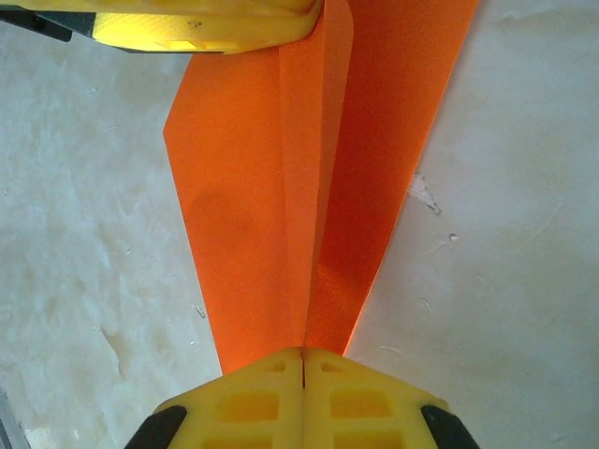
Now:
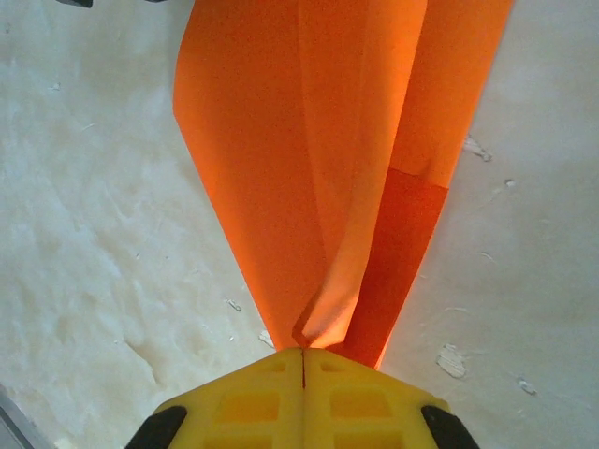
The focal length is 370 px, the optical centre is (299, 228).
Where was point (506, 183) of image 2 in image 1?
[451, 237]
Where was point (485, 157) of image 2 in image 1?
[436, 210]
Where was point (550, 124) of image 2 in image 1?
[495, 190]
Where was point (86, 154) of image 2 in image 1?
[104, 153]
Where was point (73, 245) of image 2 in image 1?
[76, 232]
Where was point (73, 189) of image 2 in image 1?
[87, 182]
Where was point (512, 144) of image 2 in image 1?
[460, 202]
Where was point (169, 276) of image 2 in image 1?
[151, 275]
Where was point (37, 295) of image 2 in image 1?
[37, 273]
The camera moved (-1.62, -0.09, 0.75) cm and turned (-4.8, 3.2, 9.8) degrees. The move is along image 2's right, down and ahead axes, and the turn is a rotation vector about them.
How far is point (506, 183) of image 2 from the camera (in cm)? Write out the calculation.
Match in image 1: (451, 237)
Lens distortion: small
Without the rotation = (451, 237) rotated by (4.8, -3.2, -9.8) degrees = (425, 182)
Shift in x = 425 - 506 = -81 px
Pixels from centre = 425 - 299 = 126 px
Depth = (focal length · move right - pixels from centre · move ahead) / shift = (370 · (-1.62) - 126 · 0.75) / (-81) = (-599.4 - 94.5) / (-81) = -693.9 / (-81) = 8.6 cm
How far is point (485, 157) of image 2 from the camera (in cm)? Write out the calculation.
Match in image 1: (436, 210)
Lens distortion: small
Without the rotation = (436, 210) rotated by (4.8, -3.2, -9.8) degrees = (407, 158)
Shift in x = 407 - 485 = -78 px
Pixels from centre = 407 - 299 = 108 px
Depth = (focal length · move right - pixels from centre · move ahead) / shift = (370 · (-1.62) - 108 · 0.75) / (-78) = (-599.4 - 81) / (-78) = -680.4 / (-78) = 8.7 cm
